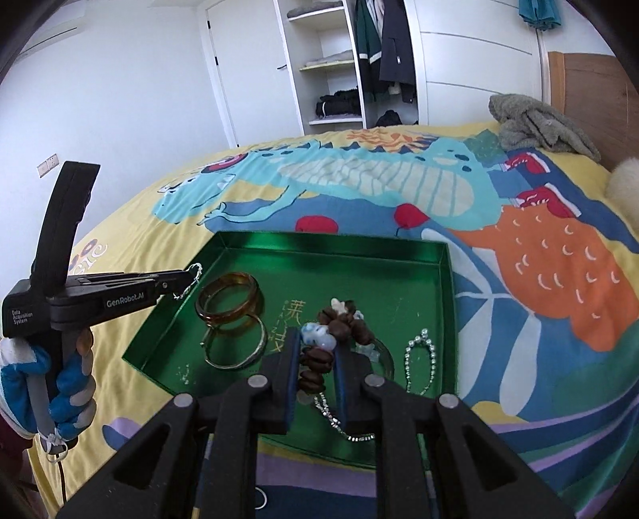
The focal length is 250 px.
Query: The point at column 339, row 448 and the point at column 290, row 272: how much farther off is the second one?
Result: around 5.7 in
Query: Which of the point at column 360, row 259 or the point at column 393, row 294 is the shorter distance from the camera?
Result: the point at column 393, row 294
Query: Determine whether the point at column 286, row 289 is positioned at a distance of less than 25 in from the camera.
Result: yep
Query: hey which is further back, the point at column 235, row 280 or the point at column 258, row 460
Result: the point at column 235, row 280
